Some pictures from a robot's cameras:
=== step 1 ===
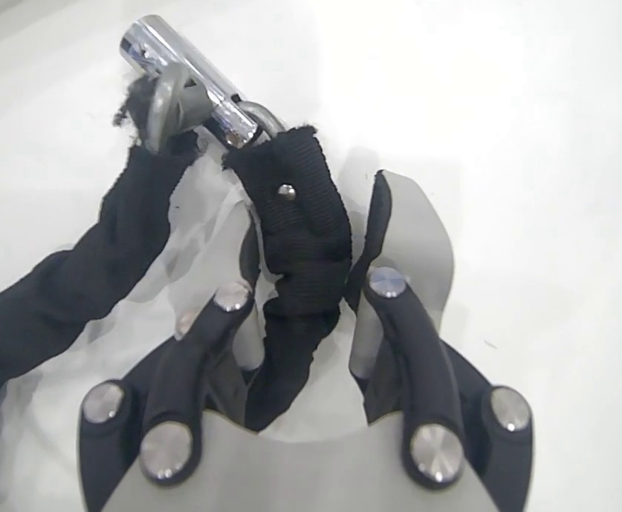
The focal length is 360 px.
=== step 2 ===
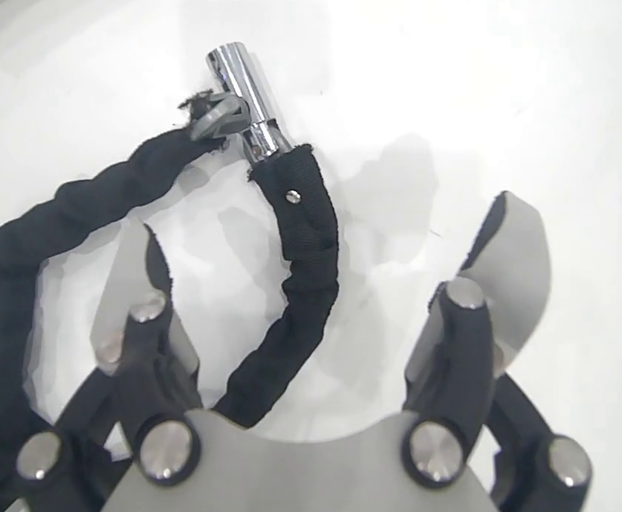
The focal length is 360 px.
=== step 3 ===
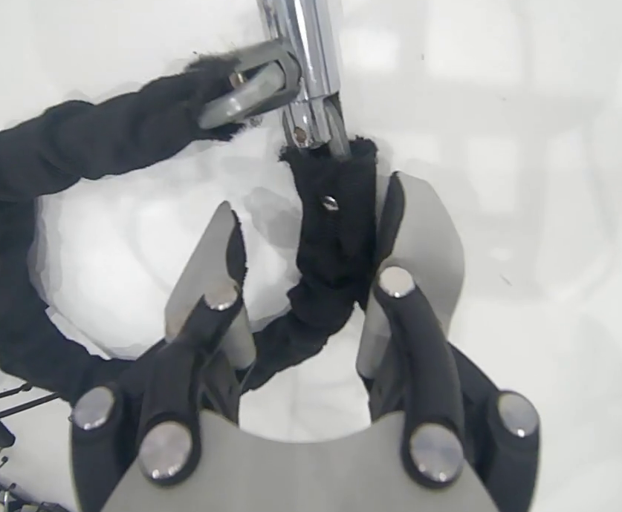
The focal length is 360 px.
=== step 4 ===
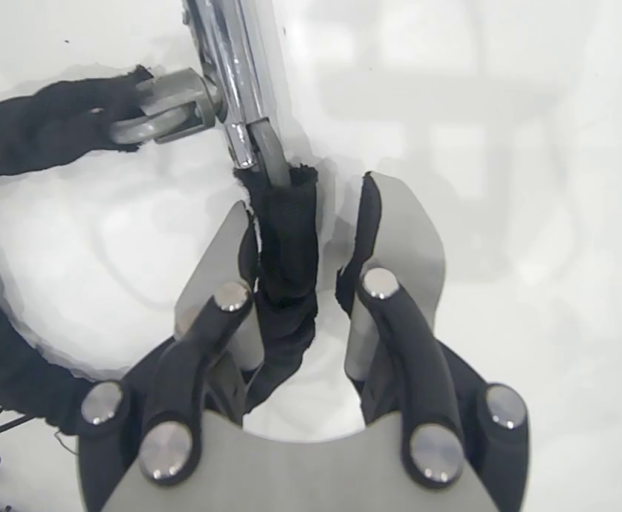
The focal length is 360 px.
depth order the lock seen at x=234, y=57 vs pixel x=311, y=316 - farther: pixel x=311, y=316
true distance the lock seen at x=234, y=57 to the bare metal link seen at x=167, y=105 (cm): 2.1
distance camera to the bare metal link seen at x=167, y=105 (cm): 8.7
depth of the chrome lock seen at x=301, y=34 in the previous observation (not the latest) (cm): 8.4
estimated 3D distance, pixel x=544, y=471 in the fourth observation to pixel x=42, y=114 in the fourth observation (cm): 31.2
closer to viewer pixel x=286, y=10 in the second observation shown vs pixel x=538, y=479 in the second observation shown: pixel x=538, y=479 in the second observation shown
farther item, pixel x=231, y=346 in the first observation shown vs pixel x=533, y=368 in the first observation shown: pixel x=533, y=368 in the first observation shown
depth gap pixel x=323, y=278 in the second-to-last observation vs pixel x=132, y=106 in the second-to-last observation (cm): 2.9
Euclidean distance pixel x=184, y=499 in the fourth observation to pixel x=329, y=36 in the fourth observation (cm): 10.6
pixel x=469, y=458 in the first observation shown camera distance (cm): 6.7
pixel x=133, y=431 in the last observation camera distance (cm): 7.0
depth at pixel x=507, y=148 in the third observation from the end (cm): 16.3
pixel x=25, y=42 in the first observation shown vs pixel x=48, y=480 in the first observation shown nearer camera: pixel x=25, y=42 in the first observation shown
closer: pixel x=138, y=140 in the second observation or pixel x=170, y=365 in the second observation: pixel x=170, y=365 in the second observation
